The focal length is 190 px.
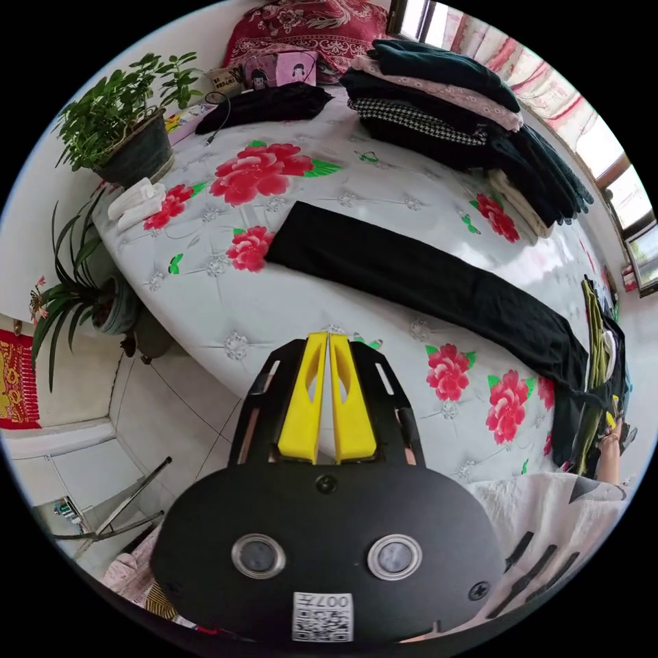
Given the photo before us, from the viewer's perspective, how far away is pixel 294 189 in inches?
10.47

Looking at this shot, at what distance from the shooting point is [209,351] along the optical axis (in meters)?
0.221

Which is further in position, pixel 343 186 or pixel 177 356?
pixel 177 356

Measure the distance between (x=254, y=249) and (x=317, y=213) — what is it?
0.108 m

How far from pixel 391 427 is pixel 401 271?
0.231 m

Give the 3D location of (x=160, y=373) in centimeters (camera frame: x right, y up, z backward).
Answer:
(-115.6, -26.6, -98.0)

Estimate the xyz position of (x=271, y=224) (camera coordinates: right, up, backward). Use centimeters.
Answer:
(-8.8, 16.3, -25.3)

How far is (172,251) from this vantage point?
9.20 inches

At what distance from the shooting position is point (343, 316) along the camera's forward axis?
0.238 meters

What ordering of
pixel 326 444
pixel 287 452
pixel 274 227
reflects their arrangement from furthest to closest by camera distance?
pixel 274 227 > pixel 326 444 > pixel 287 452

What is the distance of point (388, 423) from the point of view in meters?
0.069

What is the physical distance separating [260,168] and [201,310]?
290 millimetres

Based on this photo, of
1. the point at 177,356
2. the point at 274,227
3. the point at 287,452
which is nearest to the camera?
the point at 287,452

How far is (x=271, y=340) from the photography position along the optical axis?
22.4 centimetres

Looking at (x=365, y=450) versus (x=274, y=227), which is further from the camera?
(x=274, y=227)

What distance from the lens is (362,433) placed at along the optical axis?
6.6cm

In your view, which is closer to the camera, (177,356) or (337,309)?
(337,309)

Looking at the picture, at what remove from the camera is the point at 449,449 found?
219 mm

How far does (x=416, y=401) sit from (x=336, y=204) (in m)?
0.312

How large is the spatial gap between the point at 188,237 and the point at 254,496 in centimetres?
35.5

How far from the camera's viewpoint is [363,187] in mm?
276

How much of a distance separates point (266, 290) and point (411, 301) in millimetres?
188

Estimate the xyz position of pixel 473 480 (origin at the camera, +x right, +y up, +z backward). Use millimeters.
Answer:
(236, -242, -209)
